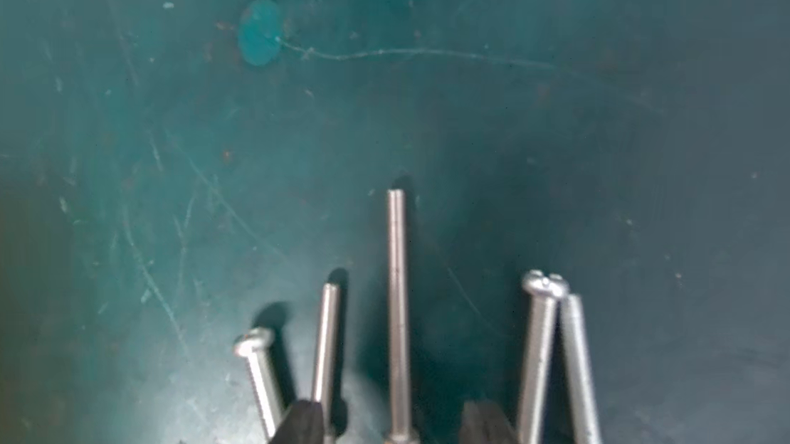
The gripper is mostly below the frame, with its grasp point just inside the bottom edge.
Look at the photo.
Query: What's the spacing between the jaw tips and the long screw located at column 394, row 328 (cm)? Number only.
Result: 2.1
